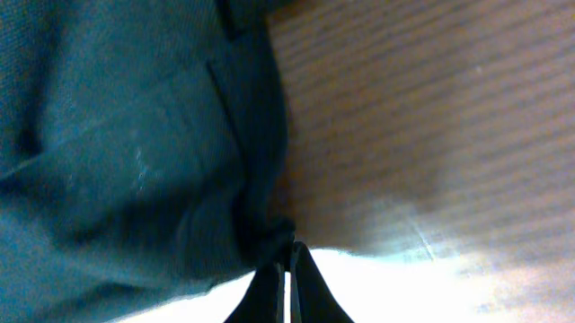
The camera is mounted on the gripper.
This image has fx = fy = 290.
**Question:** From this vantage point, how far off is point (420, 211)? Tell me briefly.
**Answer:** By my estimate, point (420, 211) is 93 mm from the camera.

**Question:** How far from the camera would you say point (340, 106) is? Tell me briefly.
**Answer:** Along the camera's viewing axis, point (340, 106) is 89 mm out.

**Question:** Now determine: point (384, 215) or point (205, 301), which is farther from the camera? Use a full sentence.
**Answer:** Checking point (384, 215) against point (205, 301), the farther from the camera turns out to be point (205, 301).

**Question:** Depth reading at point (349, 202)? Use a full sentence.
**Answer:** The estimated depth of point (349, 202) from the camera is 96 mm.

